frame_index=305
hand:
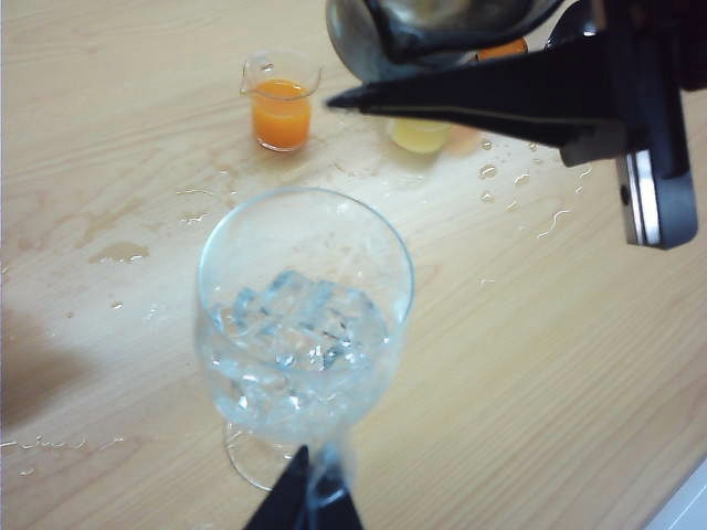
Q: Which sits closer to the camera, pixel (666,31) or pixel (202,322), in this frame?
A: pixel (666,31)
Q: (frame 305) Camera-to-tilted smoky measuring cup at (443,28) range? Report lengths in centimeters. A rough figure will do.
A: about 12 centimeters
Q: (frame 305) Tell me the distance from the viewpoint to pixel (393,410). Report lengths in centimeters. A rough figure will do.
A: about 34 centimeters
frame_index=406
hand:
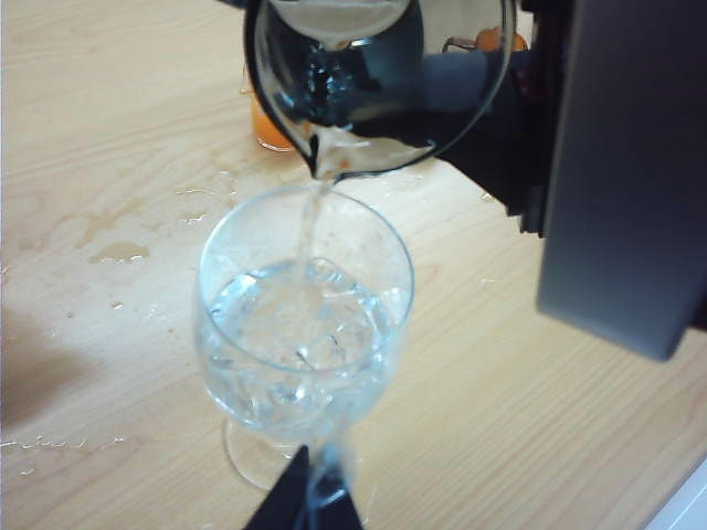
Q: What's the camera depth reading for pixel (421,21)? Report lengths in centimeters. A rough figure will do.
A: about 12 centimeters
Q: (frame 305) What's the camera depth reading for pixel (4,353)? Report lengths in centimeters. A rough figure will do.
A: about 31 centimeters
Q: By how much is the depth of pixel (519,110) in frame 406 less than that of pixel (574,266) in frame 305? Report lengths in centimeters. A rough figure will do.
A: 28 centimeters
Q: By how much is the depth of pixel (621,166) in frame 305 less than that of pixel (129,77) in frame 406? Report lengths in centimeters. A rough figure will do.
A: 31 centimeters
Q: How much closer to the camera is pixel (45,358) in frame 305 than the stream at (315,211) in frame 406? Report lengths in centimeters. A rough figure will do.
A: 8 centimeters
